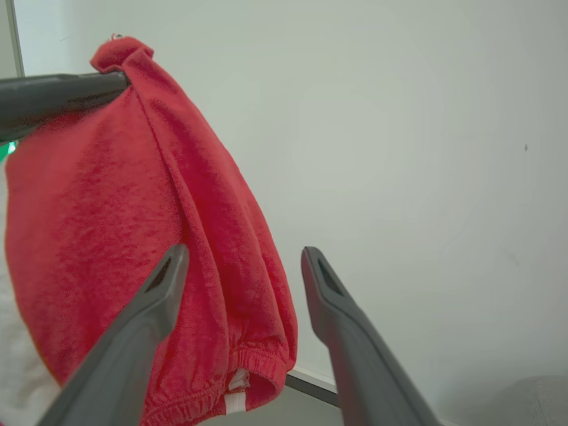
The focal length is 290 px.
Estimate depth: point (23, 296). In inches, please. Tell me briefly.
The z-distance from the camera to point (23, 296) is 3.7 inches.
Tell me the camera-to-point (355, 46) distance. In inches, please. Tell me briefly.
The distance between the lens and point (355, 46) is 19.2 inches.
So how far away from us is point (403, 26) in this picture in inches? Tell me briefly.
The distance between the lens and point (403, 26) is 18.1 inches.
